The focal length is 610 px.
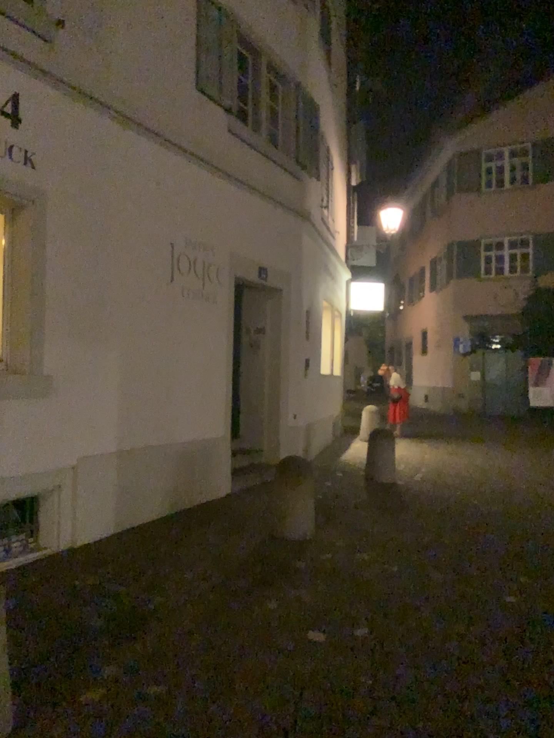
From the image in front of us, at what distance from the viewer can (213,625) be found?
3.44m

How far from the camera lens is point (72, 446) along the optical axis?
4.71m

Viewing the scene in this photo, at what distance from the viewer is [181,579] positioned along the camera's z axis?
4137mm

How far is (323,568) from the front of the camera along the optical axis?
444 centimetres

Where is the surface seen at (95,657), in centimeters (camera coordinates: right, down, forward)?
(-90, 148, 306)

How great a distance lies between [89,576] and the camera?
4.15 m

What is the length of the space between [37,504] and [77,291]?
5.38 ft

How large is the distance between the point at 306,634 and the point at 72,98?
4095 millimetres

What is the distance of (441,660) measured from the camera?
3.20 metres

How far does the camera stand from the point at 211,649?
317 cm

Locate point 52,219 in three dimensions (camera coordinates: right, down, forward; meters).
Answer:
(-1.67, -1.06, 4.55)

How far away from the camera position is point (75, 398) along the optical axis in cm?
472

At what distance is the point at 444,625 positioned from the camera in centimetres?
361

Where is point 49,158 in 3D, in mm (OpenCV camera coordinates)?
(-1658, -1481, 4469)

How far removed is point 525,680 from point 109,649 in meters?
2.10
